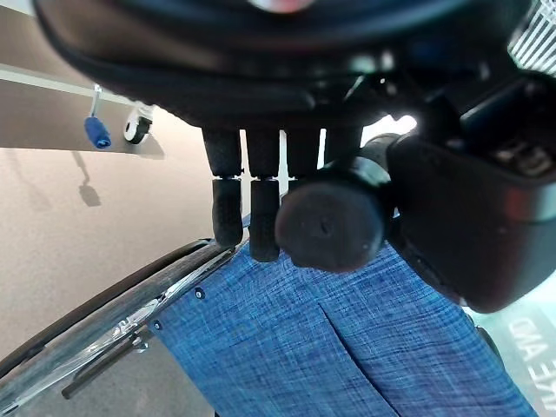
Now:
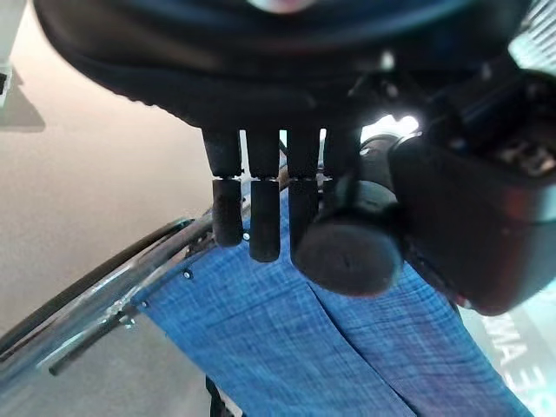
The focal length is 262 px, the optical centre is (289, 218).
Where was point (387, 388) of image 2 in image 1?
hidden
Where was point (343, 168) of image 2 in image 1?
on the gripper
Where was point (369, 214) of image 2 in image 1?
on the gripper
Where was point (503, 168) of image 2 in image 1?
on the gripper
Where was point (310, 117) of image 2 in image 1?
on the gripper
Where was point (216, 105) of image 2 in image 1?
on the gripper
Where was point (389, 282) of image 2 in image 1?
on the gripper
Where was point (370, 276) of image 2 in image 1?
on the gripper
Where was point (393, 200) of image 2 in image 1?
on the gripper
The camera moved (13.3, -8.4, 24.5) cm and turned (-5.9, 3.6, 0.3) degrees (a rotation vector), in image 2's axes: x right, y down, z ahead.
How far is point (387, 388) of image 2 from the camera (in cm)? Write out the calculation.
Same point in image 1: hidden, so can't triangulate
Estimated depth ~ 22.1 cm
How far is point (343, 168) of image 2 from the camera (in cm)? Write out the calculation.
Same point in image 1: it moves with the camera, so can't triangulate
Estimated depth ~ 8.8 cm
